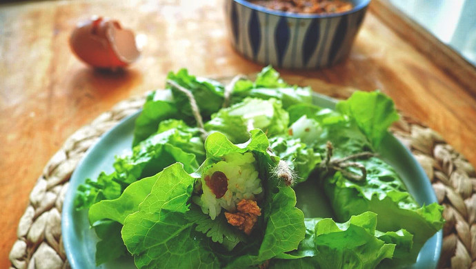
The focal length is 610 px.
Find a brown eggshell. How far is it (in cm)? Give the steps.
Pixel: (104, 43)
Endpoints: (71, 35), (139, 53)
Span in pixels = √((139 - 71)² + (53 - 35)²) = 70 px
Real span ≈ 5.5 cm
Depth = focal length · real span / span in pixels = 610 · 5.5 / 70 = 47.9 cm
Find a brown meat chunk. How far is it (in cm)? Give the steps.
Pixel: (244, 216)
Endpoints: (233, 225), (256, 204)
Span in pixels = √((256 - 233)² + (225 - 204)²) = 31 px
Real span ≈ 1.4 cm
Depth = focal length · real span / span in pixels = 610 · 1.4 / 31 = 27.5 cm
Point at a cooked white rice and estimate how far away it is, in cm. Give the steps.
Pixel: (236, 183)
Endpoints: (203, 212), (254, 159)
Span in pixels = √((254 - 203)² + (212 - 159)²) = 74 px
Real span ≈ 3.2 cm
Depth = focal length · real span / span in pixels = 610 · 3.2 / 74 = 26.4 cm
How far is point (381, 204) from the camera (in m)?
0.289
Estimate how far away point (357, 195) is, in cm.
29.9
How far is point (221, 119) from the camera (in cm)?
32.6
